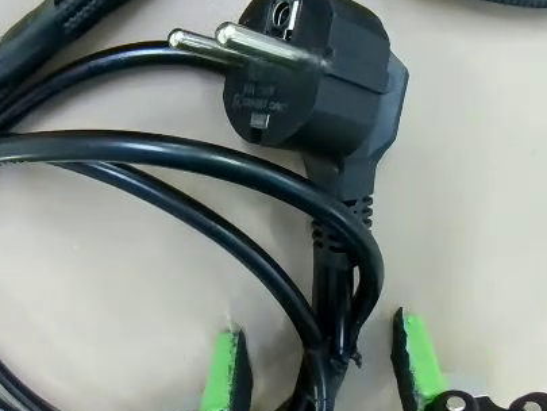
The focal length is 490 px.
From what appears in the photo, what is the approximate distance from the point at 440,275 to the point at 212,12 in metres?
0.103

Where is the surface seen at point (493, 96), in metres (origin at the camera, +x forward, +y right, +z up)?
(0.130, 0.063, 0.032)

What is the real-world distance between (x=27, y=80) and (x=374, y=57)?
0.093 m

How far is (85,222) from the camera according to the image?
0.142 meters

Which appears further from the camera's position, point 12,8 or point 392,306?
point 392,306

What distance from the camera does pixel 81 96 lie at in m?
0.130

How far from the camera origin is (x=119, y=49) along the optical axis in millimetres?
120

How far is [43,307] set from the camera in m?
0.152

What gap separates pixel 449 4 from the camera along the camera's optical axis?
122 millimetres

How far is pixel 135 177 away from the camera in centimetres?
12.0

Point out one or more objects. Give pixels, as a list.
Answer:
- thin black coiled power cord (88, 160)

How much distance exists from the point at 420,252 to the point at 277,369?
0.202ft

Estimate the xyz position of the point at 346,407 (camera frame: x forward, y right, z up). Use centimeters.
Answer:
(16.5, 2.7, -7.2)

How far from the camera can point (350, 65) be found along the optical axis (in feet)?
0.317

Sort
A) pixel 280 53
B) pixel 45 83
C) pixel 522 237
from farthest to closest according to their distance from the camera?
pixel 522 237 > pixel 45 83 > pixel 280 53

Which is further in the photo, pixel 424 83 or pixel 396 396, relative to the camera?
pixel 396 396

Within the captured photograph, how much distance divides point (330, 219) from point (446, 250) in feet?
0.168

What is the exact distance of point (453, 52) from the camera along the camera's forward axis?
0.127 m
